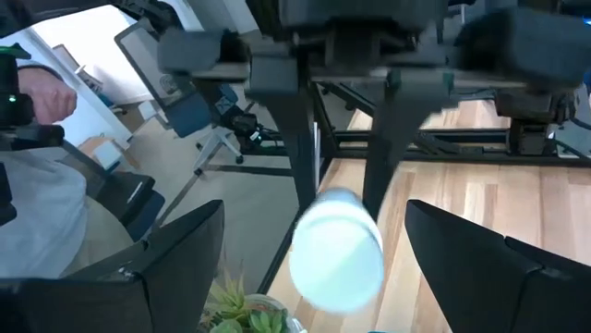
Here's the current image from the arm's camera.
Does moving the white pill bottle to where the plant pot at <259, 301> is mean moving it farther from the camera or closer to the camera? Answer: farther
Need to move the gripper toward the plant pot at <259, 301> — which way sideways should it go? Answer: left
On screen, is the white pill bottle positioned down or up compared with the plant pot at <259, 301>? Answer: up
